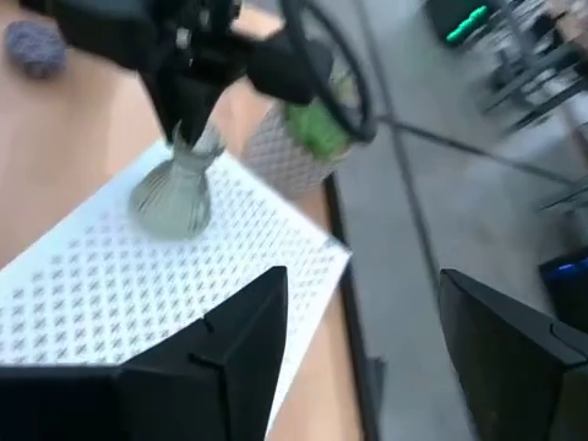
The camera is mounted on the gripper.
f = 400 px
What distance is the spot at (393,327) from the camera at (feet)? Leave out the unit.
6.1

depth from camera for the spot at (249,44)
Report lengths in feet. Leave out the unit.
0.8

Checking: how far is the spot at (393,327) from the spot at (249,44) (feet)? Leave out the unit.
5.9

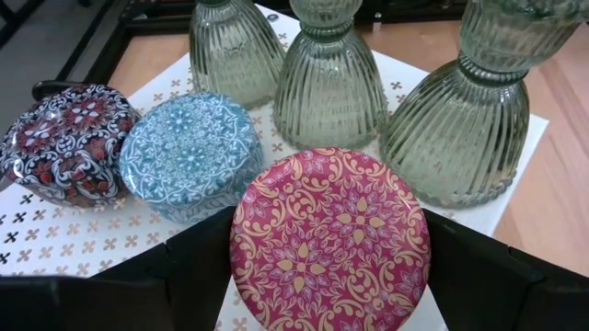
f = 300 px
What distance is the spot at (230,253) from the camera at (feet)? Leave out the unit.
0.3

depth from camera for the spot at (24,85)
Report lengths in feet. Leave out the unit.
6.1

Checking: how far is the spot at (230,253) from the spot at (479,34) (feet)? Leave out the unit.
0.3

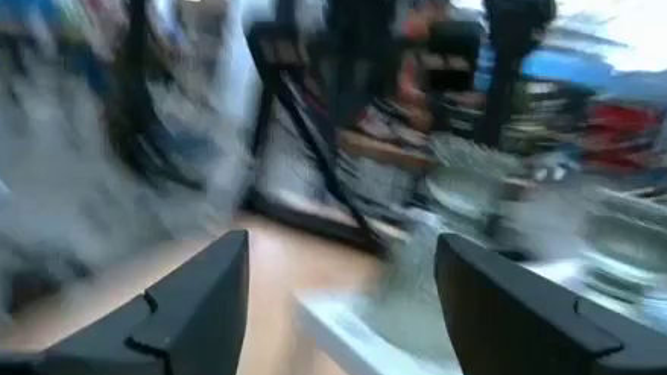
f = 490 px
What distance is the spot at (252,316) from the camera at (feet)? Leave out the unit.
1.7

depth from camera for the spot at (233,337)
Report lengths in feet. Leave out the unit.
0.3

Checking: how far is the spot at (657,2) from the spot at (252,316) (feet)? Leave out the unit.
14.9

